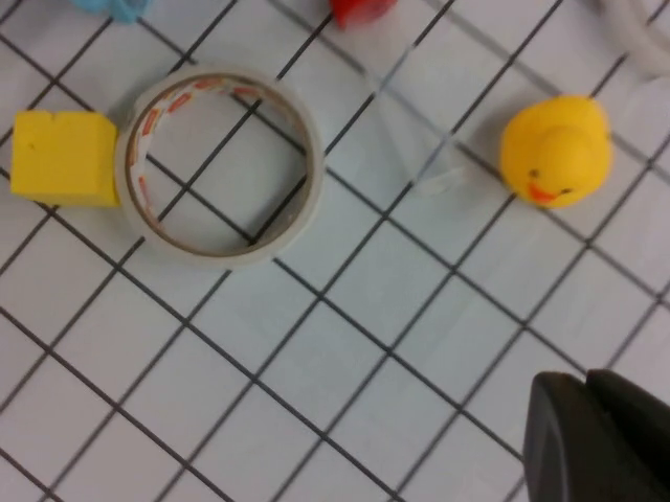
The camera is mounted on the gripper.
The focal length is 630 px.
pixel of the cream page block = not in this picture
tube in frame = true
measured depth of the spot at pixel x=597, y=290 = 30 cm
